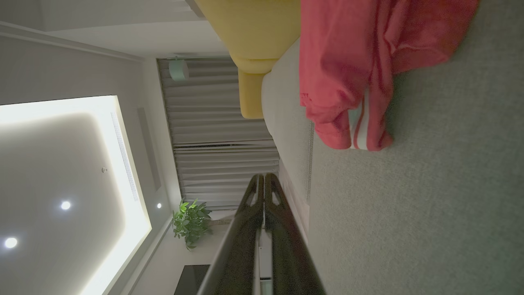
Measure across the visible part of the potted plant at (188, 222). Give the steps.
Real size ≈ 75.3 cm
Edge pixels: (174, 235), (206, 208)
Size in the image = √((206 − 174)² + (235 − 208)²) = 42 px
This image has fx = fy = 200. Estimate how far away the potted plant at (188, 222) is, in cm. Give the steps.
Distance = focal length × real size ÷ size in the image = 200 × 75.3 ÷ 42 = 358.6 cm
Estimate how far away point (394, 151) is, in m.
0.16
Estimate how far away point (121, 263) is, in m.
2.61
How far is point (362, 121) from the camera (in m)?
0.16
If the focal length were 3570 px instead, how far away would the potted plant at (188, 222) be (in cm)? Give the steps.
Distance = focal length × real size ÷ size in the image = 3570 × 75.3 ÷ 42 = 6400.5 cm
